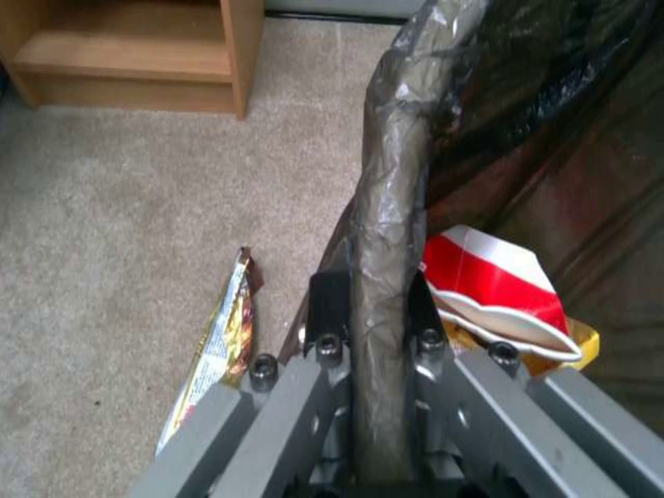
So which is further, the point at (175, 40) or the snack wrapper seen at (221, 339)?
The point at (175, 40)
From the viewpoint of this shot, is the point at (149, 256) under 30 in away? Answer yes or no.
Yes
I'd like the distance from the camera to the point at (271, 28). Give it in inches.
~30.9 in
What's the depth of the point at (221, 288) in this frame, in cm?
~45.2 cm
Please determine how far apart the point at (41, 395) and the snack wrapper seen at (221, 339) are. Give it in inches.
~7.6 in
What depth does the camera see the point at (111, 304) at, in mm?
~429 mm
